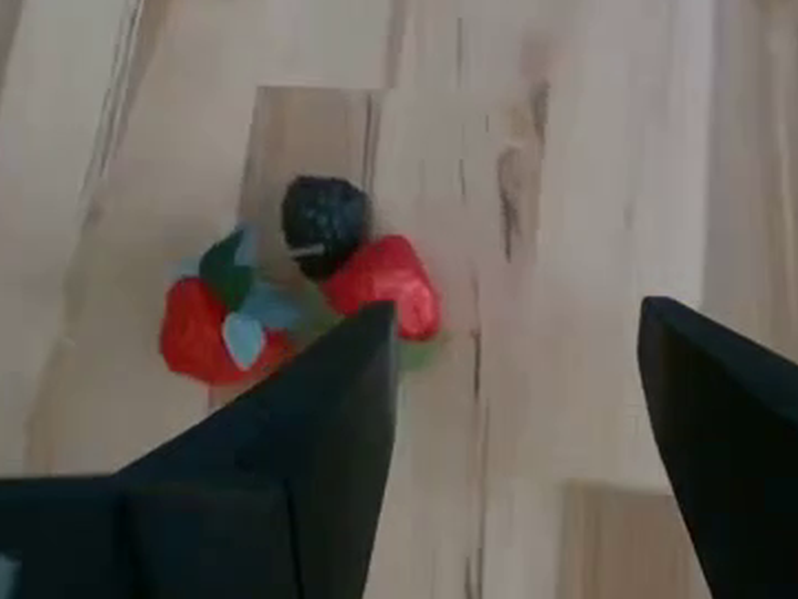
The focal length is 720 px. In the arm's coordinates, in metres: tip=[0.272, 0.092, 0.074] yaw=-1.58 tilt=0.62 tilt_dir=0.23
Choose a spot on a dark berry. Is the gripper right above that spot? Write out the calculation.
Dark berry: pixel (323, 215)
Going straight down, the gripper lands at: (553, 353)
Gap right in the image ≈ -0.058 m
Gap up in the image ≈ 0.035 m
Image right, in the arm's axes = (cos(yaw), sin(yaw)) = (cos(-1.58), sin(-1.58)) = (-0.009, -1.000)
Image up, in the arm's axes = (-sin(yaw), cos(yaw)) = (1.000, -0.009)
Move = gap right × image right + gap up × image up = -0.058 × (-0.009, -1.000) + 0.035 × (1.000, -0.009) = (0.036, 0.058) m
Goal = tip + move = (0.272, 0.092) + (0.036, 0.058) = (0.308, 0.150) m
Length of the move = √(0.036² + 0.058²) = 0.068 m
Lined up (within 0.02 m)? 0.068 ≥ 0.02, so no
